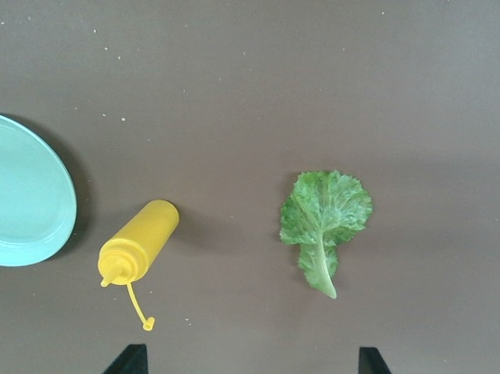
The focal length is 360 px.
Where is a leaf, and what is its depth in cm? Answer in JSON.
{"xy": [328, 206], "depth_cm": 46.1}
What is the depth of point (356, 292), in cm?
53.2
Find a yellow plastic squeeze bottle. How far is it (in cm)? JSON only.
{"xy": [127, 254], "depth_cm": 32.8}
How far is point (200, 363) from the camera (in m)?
0.573
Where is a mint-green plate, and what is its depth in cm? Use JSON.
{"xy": [29, 206], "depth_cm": 46.4}
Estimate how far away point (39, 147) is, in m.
0.430
